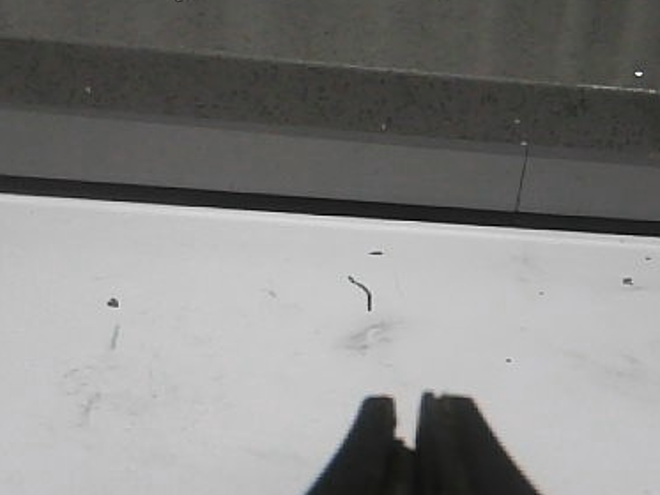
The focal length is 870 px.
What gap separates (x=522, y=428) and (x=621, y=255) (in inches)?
7.41

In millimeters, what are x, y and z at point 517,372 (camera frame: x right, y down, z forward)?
(90, 60, 410)

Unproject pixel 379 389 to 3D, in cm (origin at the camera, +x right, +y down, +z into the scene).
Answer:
(2.3, 6.5, 39.5)

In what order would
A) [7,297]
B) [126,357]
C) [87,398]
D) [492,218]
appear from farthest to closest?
[492,218]
[7,297]
[126,357]
[87,398]

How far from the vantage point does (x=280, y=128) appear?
0.525 meters

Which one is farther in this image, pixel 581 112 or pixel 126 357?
pixel 581 112

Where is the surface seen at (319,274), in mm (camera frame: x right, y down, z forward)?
(-6, 15, 484)

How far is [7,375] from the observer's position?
0.396 metres

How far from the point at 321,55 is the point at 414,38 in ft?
0.266

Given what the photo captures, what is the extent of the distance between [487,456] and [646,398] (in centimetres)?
32.3

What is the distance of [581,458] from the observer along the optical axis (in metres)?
0.357

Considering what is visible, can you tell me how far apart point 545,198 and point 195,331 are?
240 millimetres

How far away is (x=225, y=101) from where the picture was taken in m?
0.518

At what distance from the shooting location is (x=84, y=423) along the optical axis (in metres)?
0.369

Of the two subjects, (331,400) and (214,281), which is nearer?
(331,400)

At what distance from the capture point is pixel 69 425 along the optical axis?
368 mm

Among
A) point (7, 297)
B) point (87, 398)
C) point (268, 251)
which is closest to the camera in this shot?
point (87, 398)

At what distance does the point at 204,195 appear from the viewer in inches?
21.94

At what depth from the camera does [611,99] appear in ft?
1.638

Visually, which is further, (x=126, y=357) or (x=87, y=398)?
(x=126, y=357)

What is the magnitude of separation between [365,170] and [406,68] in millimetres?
69

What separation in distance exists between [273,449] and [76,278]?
16.7 centimetres

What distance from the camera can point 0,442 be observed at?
14.12 inches
